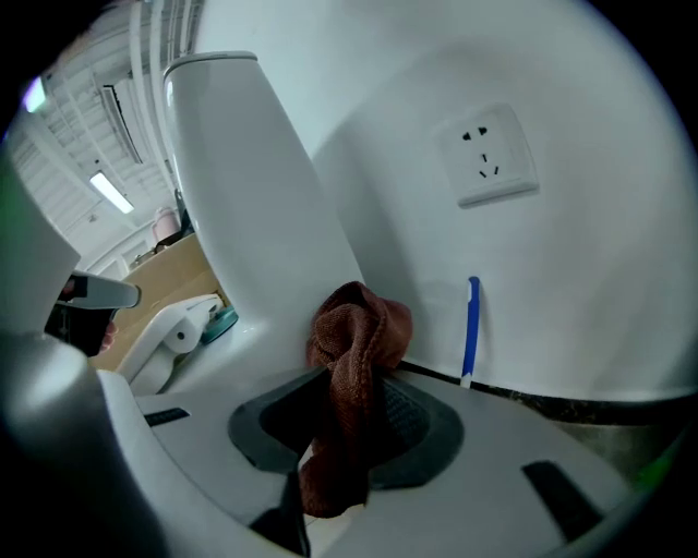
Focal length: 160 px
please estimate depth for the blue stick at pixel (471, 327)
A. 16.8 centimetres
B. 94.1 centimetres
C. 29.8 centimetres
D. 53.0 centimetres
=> A
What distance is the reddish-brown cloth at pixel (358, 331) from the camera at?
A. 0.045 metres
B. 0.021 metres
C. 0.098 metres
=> C
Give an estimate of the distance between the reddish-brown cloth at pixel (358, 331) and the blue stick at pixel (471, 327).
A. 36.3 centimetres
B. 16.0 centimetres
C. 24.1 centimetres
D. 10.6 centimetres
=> B
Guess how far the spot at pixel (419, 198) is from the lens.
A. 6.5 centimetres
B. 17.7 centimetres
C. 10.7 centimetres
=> B
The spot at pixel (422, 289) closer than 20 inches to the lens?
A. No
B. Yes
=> B
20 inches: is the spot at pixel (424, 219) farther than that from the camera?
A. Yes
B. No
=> B
